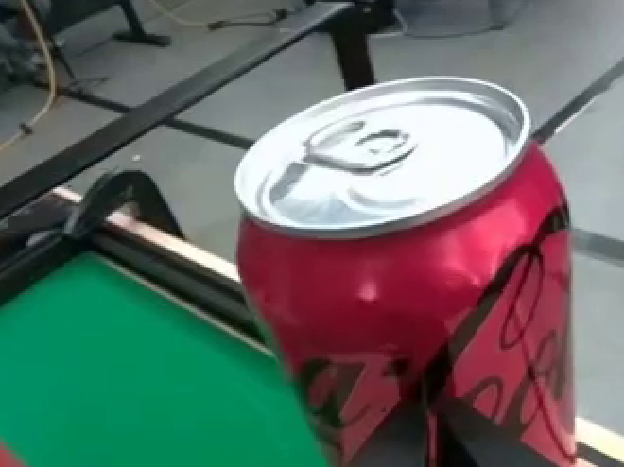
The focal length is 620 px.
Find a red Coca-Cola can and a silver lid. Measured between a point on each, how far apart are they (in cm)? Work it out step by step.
Red Coca-Cola can: at (405, 233), depth ~ 9.9 cm
Silver lid: at (396, 150), depth ~ 11.1 cm
Gap in the image plane ~ 1.7 cm
Depth gap = 11.1 - 9.9 = 1.2 cm
Straight-line distance = sqrt(gap in the image plane**2 + depth gap**2) = sqrt(1.7**2 + 1.2**2) = 2.1 cm
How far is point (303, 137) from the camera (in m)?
0.119
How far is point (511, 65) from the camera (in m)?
2.507
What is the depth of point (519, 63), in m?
2.507
